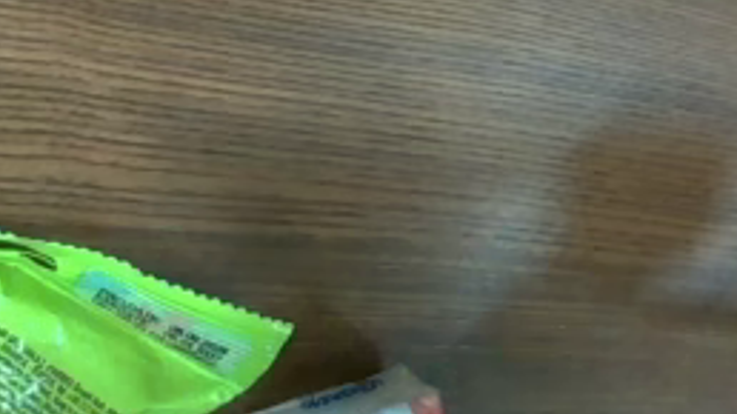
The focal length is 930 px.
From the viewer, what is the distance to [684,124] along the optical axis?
332 millimetres

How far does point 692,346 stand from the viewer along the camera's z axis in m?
0.348

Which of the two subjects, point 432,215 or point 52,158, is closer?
point 52,158

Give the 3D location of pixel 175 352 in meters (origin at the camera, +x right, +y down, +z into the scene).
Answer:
(-0.043, 0.032, 0.202)

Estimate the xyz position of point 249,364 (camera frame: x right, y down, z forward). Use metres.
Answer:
(-0.027, 0.035, 0.205)

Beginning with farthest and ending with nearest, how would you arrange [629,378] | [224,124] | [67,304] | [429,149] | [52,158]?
[629,378] → [429,149] → [224,124] → [52,158] → [67,304]

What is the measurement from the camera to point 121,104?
0.232 m

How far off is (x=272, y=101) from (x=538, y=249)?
10.5cm

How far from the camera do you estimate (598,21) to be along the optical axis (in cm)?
30.8

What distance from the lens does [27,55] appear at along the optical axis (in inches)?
8.61

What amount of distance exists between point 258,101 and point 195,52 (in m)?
0.022

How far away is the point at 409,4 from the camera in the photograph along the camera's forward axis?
272 mm

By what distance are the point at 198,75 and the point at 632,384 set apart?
19.0 centimetres

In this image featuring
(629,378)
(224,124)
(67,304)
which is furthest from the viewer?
(629,378)

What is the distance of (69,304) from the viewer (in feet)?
0.632

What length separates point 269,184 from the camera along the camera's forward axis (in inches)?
10.10

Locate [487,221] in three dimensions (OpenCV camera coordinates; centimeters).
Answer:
(3.5, 0.4, 29.6)

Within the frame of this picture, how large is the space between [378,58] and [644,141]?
4.16 inches

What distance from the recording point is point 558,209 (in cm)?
30.9

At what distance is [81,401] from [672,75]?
0.742 feet

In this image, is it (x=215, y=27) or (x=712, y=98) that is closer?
(x=215, y=27)

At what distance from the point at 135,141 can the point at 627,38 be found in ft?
0.550
